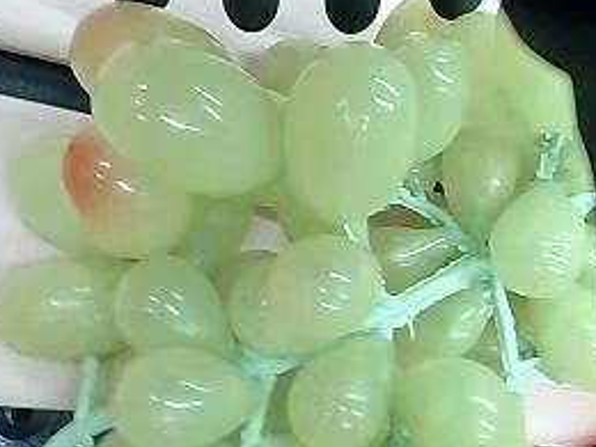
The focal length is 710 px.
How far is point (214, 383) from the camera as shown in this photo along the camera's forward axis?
13.1cm

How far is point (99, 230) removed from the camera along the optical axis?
0.480 feet

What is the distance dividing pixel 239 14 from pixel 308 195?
62 millimetres

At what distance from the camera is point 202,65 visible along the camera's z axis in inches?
4.70

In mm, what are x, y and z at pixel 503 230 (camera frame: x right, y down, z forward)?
(42, 1, 145)

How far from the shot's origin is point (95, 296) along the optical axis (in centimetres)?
15.4

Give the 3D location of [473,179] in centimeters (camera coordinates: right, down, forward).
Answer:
(3.7, -0.9, 15.0)

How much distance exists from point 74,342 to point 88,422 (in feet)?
0.058

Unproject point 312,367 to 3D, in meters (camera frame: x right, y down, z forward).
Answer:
(0.003, 0.026, 0.130)

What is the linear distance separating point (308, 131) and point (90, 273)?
65 mm

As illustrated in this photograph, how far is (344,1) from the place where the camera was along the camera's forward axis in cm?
16.3

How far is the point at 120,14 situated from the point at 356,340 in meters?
0.078

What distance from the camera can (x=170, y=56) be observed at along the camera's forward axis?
0.119 m

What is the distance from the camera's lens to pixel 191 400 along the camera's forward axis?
0.422 ft

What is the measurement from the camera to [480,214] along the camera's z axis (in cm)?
14.9

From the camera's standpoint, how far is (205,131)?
117mm
